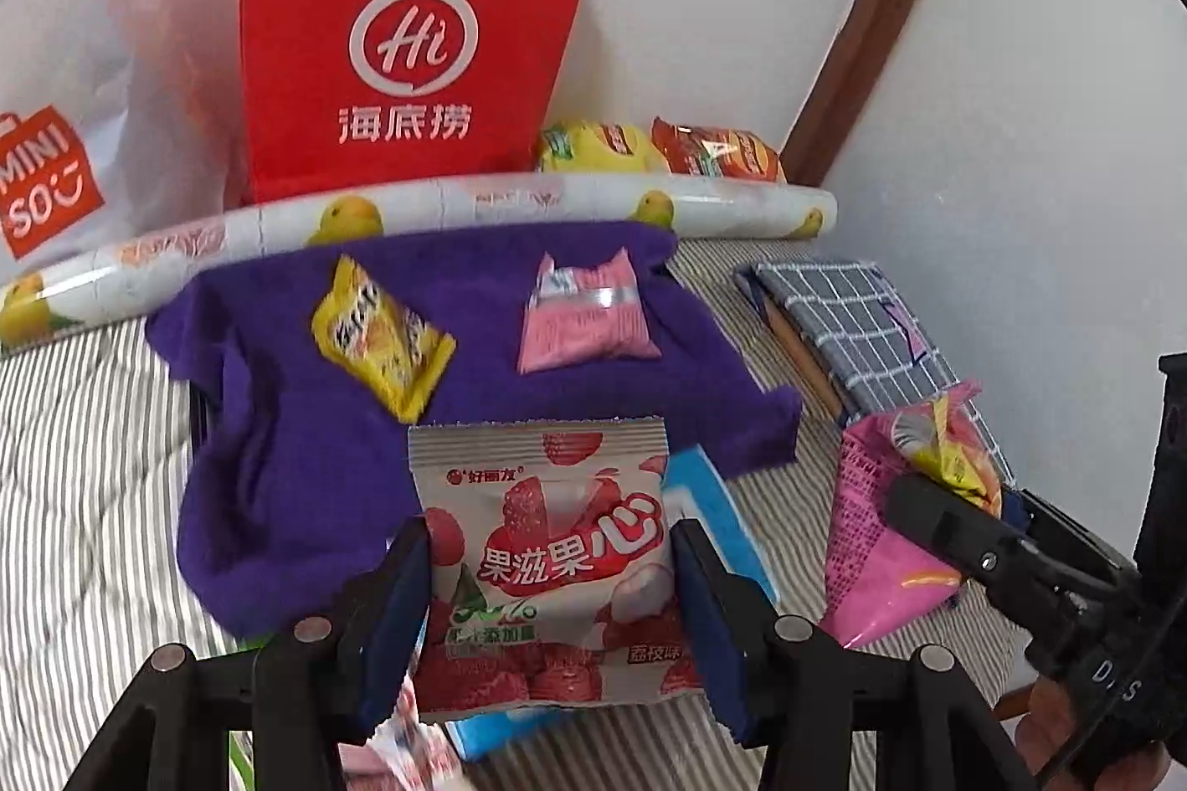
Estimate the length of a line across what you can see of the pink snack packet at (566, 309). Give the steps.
True span ≈ 7.3 cm
Edge pixels: (524, 315), (639, 300)
Span in pixels = √((639 − 524)² + (315 − 300)²) = 116 px
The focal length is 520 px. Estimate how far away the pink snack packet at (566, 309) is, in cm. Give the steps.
Distance from the camera = focal length × true span / span in pixels = 520 × 7.3 / 116 = 32.7 cm
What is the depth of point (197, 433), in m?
0.212
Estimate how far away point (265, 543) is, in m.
0.213
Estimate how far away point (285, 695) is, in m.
0.057
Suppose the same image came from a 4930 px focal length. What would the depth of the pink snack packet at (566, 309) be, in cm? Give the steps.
Distance from the camera = focal length × true span / span in pixels = 4930 × 7.3 / 116 = 310.2 cm
